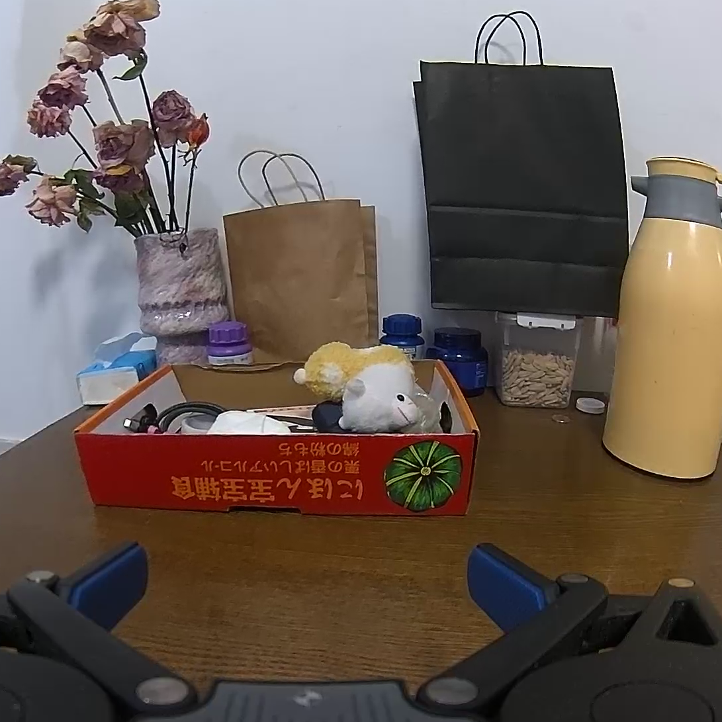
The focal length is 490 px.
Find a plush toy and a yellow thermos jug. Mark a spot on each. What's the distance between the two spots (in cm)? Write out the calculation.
Plush toy: at (335, 363), depth ≈ 45.3 cm
Yellow thermos jug: at (680, 300), depth ≈ 34.1 cm
Offset in the image plane ≈ 31.8 cm
Depth offset = 45.3 − 34.1 = 11.2 cm
Straight-line distance = √(offset in the image plane² + depth offset²) = √(31.8² + 11.2²) = 33.7 cm
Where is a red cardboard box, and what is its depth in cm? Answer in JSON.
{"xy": [313, 474], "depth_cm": 36.9}
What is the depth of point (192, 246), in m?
0.626
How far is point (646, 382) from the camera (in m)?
0.389
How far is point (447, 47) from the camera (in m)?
0.524
